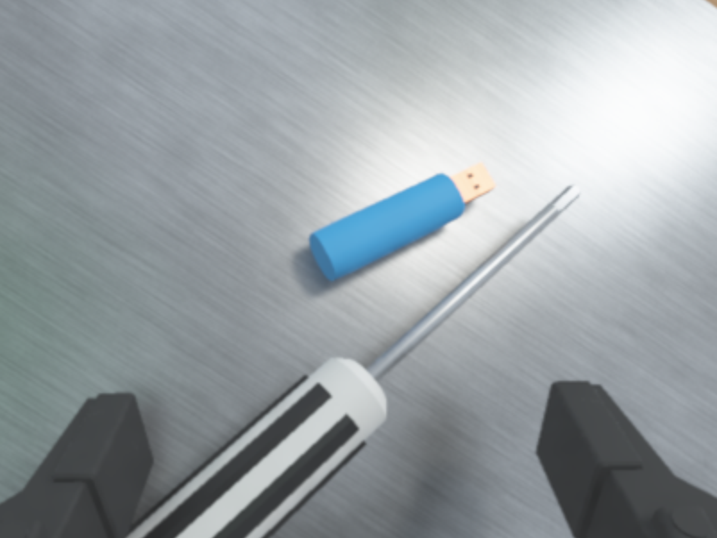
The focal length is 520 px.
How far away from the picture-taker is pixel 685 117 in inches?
7.16

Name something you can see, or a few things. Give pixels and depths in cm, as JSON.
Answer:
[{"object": "plug", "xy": [396, 220], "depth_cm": 13.3}, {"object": "screwdriver", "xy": [269, 470], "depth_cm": 10.3}]

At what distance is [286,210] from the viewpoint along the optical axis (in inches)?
5.48

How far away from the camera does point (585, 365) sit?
5.85 inches

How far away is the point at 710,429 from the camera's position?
15.3 cm

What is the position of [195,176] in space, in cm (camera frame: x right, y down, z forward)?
(-4.3, -2.4, 13.6)

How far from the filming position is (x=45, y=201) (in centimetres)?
12.4

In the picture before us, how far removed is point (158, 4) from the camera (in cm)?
14.6

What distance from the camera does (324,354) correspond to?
0.431ft

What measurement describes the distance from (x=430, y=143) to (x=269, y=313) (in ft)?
0.23

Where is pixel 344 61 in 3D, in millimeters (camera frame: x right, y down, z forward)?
(-5, -61, 156)

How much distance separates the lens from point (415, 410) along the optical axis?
13.3cm
